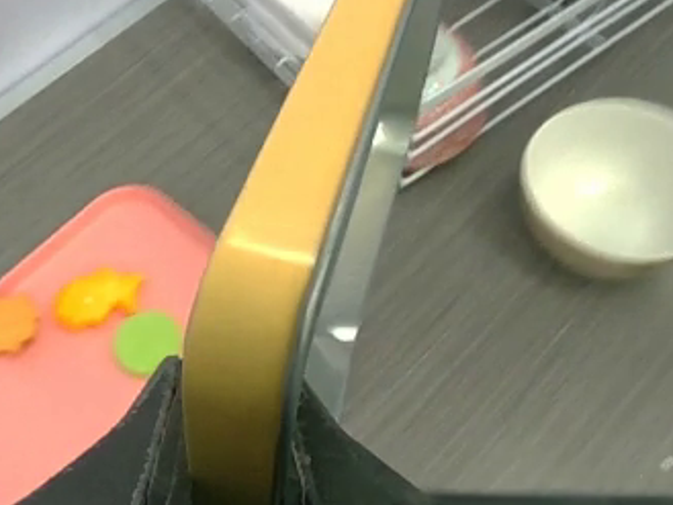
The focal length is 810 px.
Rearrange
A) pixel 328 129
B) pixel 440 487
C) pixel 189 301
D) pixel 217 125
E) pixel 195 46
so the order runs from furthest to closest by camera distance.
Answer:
pixel 195 46 → pixel 217 125 → pixel 189 301 → pixel 440 487 → pixel 328 129

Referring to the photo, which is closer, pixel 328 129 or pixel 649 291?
pixel 328 129

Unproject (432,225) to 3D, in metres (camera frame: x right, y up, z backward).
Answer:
(0.064, 0.018, -0.557)

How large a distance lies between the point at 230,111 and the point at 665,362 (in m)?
0.35

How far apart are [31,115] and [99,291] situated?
0.18 meters

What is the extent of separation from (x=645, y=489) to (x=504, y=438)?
8.0 cm

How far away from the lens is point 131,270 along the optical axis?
535 mm

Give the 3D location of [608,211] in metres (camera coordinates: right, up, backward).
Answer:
(0.177, 0.026, -0.551)

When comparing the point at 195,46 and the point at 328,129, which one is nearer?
the point at 328,129

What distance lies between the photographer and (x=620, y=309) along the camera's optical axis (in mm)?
524

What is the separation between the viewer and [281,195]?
8.4cm

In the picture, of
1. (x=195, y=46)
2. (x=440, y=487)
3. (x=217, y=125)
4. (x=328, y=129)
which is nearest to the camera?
(x=328, y=129)

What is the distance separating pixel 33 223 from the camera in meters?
0.56

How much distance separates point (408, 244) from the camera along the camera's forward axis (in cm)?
55.0

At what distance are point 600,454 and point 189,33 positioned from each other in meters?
0.44

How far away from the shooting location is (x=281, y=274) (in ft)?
0.26

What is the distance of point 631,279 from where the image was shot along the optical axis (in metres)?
0.54

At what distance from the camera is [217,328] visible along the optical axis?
0.08 meters

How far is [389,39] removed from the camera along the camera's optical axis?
0.342ft

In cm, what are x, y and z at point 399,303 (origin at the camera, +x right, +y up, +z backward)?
(4.0, -3.3, -52.7)

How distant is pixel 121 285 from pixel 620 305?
0.32 metres

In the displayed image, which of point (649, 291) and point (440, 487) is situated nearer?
point (440, 487)

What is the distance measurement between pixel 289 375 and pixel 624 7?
0.66m
